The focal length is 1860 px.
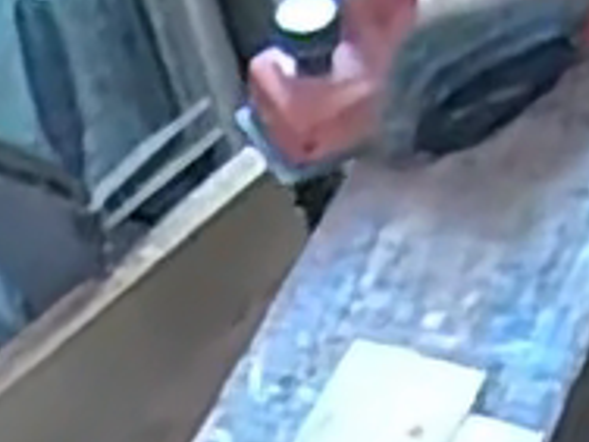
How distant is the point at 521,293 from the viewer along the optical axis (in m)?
1.067

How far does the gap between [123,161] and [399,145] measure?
0.246 metres

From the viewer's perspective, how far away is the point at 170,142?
1337 mm

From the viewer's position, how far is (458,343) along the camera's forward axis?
104.7 centimetres

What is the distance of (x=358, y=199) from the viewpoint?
114.7cm

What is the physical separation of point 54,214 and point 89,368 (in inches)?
6.03

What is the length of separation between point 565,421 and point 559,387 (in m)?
0.019

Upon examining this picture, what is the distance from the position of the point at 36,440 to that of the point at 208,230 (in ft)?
0.613

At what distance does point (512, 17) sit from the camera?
110.6cm

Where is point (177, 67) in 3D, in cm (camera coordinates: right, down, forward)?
(-8.5, -11.2, 136.2)

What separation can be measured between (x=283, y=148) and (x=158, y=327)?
0.214 meters

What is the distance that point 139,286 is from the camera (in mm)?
1291

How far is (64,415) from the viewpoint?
126.2cm

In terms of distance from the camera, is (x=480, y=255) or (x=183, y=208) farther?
(x=183, y=208)

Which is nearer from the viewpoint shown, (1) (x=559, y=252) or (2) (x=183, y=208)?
(1) (x=559, y=252)

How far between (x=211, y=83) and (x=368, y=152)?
1.000 feet

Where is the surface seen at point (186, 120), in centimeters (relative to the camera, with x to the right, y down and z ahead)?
(-7.8, -7.2, 135.0)

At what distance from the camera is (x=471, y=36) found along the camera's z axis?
3.610 ft

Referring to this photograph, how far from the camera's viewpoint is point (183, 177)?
1351 mm

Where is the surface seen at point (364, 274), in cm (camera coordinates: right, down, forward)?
(4.1, 3.1, 108.7)
